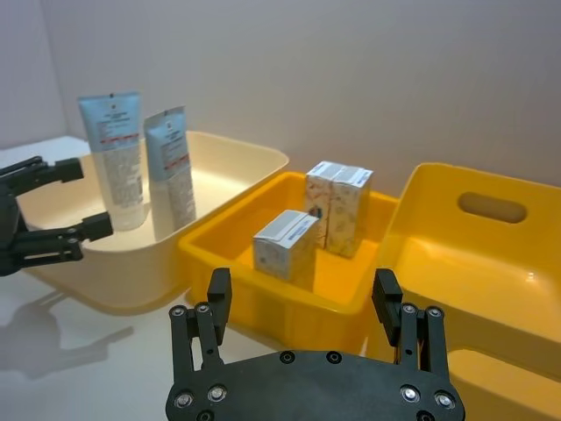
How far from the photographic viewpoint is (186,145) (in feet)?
1.247

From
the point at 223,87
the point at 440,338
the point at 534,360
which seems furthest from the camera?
the point at 223,87

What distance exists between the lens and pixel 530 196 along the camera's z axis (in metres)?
0.421

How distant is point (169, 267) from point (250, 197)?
0.134 m

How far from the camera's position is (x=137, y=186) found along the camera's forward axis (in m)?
0.456

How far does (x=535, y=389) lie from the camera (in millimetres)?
286

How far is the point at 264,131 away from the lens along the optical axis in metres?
0.569

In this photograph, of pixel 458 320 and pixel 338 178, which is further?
pixel 338 178

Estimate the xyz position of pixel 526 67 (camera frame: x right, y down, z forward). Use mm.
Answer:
(273, -160, 381)

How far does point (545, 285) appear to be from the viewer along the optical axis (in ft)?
1.386

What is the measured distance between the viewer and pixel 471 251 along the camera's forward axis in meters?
0.470

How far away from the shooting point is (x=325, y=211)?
429mm

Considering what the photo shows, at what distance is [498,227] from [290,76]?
356mm

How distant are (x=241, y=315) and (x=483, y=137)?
14.23 inches

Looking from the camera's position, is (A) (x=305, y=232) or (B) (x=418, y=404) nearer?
(B) (x=418, y=404)

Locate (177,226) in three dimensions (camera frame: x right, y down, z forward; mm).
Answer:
(-114, 18, 377)

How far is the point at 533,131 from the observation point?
401 mm

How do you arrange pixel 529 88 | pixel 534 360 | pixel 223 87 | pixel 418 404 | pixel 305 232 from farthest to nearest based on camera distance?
pixel 223 87 → pixel 529 88 → pixel 305 232 → pixel 534 360 → pixel 418 404

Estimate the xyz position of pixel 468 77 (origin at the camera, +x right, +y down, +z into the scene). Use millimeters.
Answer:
(224, -160, 410)

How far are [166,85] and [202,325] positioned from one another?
0.586 meters

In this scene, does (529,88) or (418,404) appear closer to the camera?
(418,404)

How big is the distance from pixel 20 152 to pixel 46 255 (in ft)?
2.077

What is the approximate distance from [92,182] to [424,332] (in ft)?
1.660
